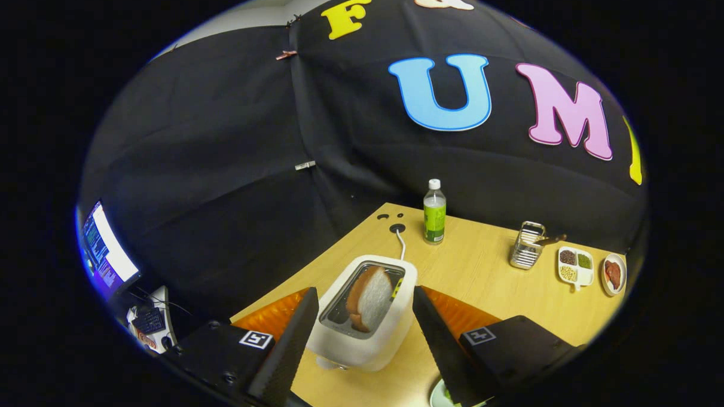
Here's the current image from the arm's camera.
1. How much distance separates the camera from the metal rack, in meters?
0.354
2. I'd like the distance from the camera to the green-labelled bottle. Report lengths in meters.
0.500
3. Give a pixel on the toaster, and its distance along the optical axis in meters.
(364,317), 0.187 meters
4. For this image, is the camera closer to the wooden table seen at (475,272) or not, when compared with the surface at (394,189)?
yes
